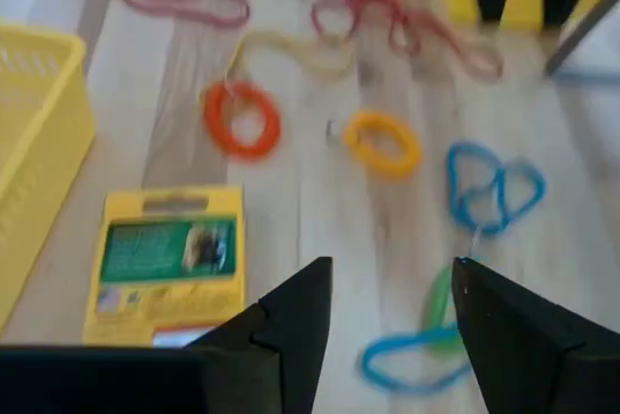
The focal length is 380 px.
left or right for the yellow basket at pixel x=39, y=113 left
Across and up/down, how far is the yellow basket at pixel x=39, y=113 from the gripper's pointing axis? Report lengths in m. left: 0.146, up: 0.037
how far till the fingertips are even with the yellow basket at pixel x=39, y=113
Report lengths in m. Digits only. 0.067
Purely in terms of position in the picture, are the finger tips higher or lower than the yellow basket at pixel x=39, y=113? lower
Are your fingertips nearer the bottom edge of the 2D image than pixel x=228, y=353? no
